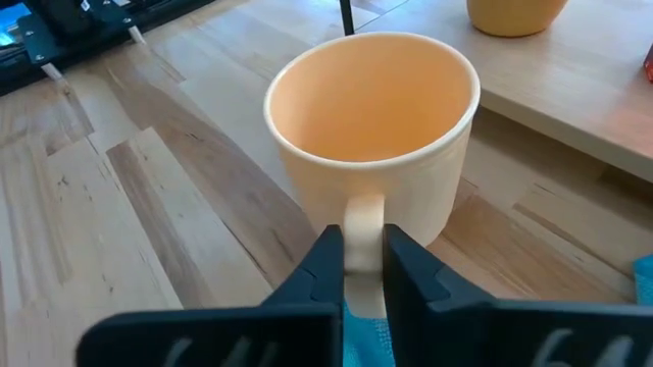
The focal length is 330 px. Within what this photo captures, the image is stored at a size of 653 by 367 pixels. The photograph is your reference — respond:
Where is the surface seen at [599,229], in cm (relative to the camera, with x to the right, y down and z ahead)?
(14.4, 2.5, 17.7)

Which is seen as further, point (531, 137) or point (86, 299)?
point (531, 137)

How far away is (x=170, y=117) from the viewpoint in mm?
313

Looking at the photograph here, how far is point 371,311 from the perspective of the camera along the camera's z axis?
0.362ft

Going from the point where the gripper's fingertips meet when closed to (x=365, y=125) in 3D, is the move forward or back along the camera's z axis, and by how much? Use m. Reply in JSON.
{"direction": "forward", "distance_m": 0.061}

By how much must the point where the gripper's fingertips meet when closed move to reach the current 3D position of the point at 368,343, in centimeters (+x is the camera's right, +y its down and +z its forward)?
(0.6, 5.4, 4.2)

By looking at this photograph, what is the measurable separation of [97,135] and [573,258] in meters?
0.389

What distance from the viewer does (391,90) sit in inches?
6.13

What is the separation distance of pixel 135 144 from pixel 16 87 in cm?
25.3

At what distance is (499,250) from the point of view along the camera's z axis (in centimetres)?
17.9

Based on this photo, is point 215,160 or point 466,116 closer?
point 466,116

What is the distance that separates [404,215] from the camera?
12.2cm

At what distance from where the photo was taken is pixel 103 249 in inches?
8.81

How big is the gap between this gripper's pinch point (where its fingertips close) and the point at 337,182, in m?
0.021

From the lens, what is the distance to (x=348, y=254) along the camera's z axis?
9.4 cm

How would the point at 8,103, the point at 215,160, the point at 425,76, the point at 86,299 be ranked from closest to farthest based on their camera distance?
1. the point at 425,76
2. the point at 86,299
3. the point at 215,160
4. the point at 8,103

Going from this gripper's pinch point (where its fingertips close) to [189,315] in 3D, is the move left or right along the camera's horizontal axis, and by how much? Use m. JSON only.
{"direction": "left", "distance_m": 0.026}

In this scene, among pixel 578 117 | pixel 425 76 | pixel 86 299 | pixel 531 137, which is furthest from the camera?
pixel 531 137

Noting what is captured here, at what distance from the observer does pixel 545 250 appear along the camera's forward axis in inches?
6.89

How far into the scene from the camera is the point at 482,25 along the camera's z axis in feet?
0.748

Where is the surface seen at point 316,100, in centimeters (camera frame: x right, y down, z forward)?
(-0.7, -3.9, 15.5)

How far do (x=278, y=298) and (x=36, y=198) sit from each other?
1.028 feet

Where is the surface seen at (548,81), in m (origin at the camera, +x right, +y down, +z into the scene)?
(0.125, -0.060, 0.191)

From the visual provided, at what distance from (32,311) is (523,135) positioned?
1.108 feet

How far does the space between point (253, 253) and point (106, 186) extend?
0.153 meters

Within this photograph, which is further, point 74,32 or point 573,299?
point 74,32

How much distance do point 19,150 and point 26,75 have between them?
0.148 metres
